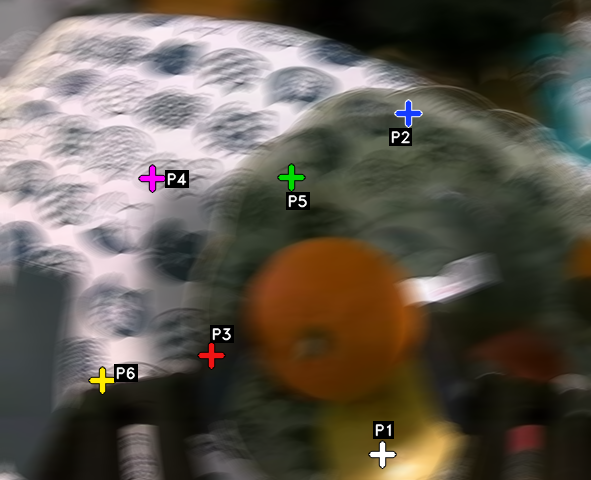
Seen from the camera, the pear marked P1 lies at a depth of 91 mm.
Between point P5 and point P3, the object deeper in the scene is point P5.
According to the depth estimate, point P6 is 71 mm from the camera.
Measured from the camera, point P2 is 185 mm away.
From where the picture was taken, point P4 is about 178 mm away.
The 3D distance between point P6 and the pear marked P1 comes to 99 mm.
